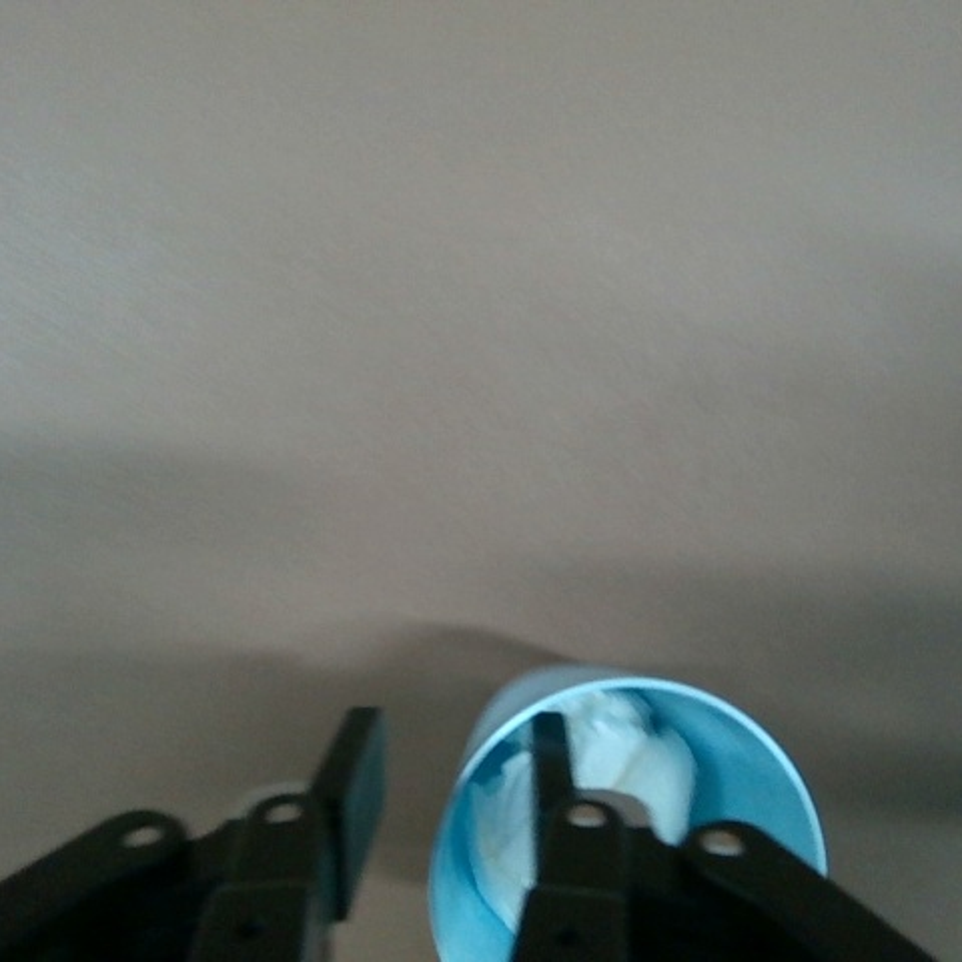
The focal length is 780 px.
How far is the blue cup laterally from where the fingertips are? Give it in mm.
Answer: right: 69
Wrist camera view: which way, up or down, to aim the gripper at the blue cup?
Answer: down
